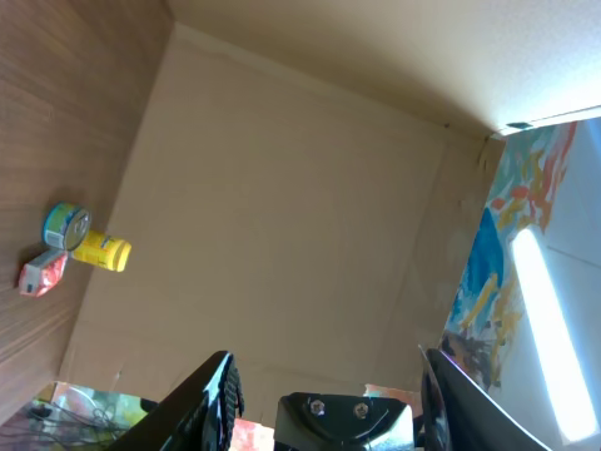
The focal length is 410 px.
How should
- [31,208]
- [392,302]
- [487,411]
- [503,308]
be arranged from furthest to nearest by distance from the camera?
[503,308]
[392,302]
[31,208]
[487,411]

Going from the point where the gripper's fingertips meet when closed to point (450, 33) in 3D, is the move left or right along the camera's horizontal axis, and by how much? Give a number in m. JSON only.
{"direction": "right", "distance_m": 0.196}

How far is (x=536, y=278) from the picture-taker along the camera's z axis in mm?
2180

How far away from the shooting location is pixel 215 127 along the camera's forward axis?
857 millimetres

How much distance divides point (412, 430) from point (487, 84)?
61.8 cm

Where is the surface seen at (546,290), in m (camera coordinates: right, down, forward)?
(1.323, 0.347, 2.078)

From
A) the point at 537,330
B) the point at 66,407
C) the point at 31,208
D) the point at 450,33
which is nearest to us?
the point at 450,33

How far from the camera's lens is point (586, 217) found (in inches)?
100.83

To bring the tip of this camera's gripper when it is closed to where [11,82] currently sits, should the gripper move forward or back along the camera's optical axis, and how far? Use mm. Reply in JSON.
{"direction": "forward", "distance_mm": 360}

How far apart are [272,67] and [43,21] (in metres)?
0.457

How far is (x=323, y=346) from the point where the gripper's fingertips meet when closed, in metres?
0.877

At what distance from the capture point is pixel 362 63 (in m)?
0.717

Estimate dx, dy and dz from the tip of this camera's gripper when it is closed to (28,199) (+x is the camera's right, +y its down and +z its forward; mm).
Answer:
(-365, -68, 465)

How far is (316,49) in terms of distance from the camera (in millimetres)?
734

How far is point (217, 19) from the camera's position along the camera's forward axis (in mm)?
751

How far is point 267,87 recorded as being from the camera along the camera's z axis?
85.4cm

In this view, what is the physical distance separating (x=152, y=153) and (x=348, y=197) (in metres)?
0.422

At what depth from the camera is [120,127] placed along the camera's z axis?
0.761 metres

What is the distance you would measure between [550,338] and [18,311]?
2.159 metres

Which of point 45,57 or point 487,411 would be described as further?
point 45,57

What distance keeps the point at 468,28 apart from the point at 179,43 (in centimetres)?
57.7

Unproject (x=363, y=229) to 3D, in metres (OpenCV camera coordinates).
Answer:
(0.144, 0.010, 0.913)

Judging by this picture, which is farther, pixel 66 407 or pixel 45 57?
pixel 66 407

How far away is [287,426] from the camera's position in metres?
0.195

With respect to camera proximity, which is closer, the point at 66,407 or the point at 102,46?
the point at 102,46

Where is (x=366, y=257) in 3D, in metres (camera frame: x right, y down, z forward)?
(0.151, 0.073, 0.921)

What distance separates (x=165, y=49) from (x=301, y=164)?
13.94 inches
